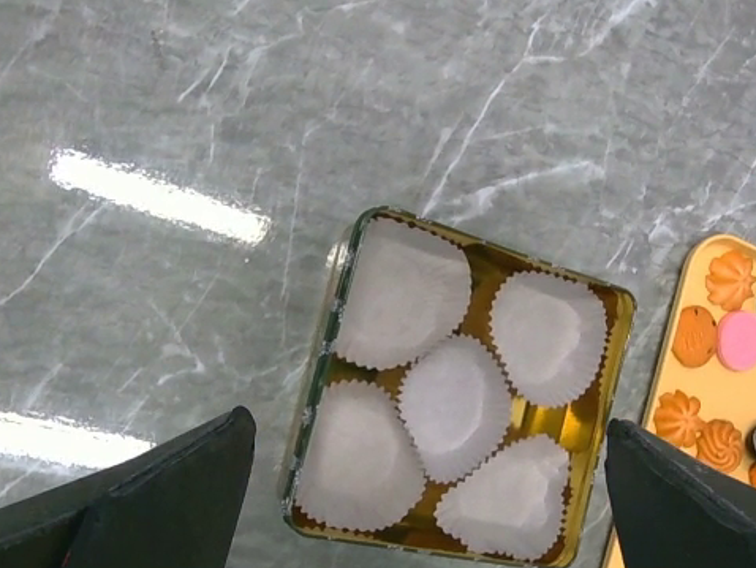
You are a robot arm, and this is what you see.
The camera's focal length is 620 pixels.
Would shifting the gripper to the right, as the camera sees it, shrink its sideways misalignment with the orange cookie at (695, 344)? Format: JSON
=> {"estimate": "yes"}
Which of left or right would make the claim 'the orange cookie isn't on the gripper's ___' the truth, judging by the camera view? Format: JSON
=> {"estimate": "left"}
